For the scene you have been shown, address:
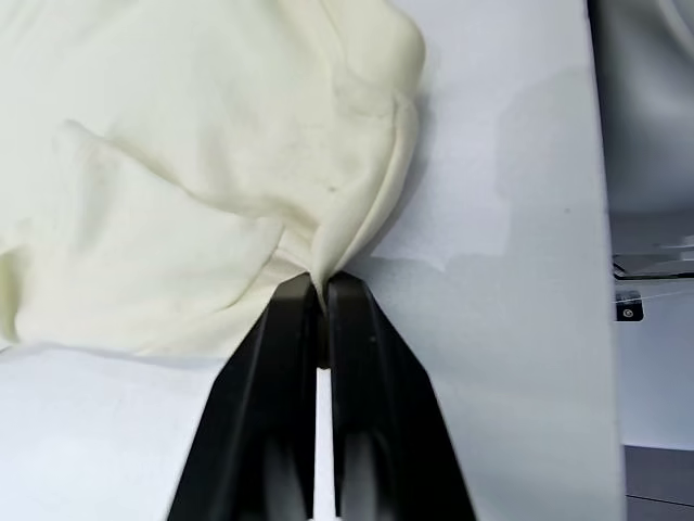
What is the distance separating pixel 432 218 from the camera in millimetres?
99

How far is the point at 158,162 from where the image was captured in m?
0.128

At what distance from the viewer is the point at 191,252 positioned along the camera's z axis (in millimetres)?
114

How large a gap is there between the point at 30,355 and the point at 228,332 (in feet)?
0.465

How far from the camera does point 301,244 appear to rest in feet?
0.332

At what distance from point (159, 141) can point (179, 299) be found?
2.48 inches

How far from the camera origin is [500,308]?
0.090 metres

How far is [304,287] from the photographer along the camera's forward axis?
0.077 meters

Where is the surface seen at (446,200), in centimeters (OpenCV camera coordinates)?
(3.0, -2.2, 9.9)

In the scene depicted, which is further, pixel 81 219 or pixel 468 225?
pixel 81 219

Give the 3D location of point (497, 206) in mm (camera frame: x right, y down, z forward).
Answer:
(44, -19, 94)

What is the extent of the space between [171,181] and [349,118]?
0.237 ft

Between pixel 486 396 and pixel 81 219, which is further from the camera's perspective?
pixel 81 219

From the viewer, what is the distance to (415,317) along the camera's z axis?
0.098m

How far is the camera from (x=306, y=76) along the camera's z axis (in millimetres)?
109

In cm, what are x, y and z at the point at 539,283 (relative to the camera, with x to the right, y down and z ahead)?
(5.2, 0.3, 8.8)

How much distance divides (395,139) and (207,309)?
83 mm

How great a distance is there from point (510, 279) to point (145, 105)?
0.153m

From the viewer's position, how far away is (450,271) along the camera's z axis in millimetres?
96

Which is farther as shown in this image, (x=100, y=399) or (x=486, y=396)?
(x=100, y=399)

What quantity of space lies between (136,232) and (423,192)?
0.357 ft
